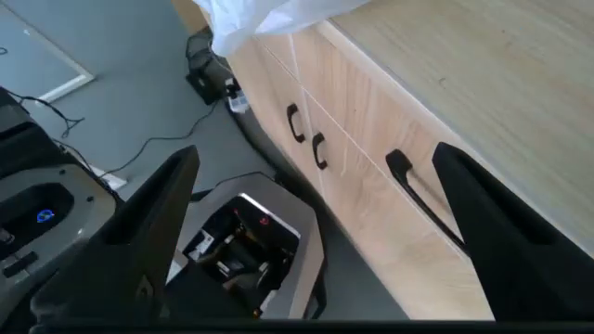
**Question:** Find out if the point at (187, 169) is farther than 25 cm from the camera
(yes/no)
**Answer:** No

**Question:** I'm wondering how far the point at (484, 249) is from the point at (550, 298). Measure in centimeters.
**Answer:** Approximately 2.5 cm

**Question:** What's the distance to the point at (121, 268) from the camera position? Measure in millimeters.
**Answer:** Approximately 66 mm

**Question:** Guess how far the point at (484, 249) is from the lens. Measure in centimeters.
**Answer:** Approximately 8.8 cm

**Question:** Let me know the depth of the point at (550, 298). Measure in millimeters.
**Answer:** Approximately 63 mm

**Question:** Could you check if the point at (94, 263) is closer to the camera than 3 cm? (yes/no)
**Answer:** No

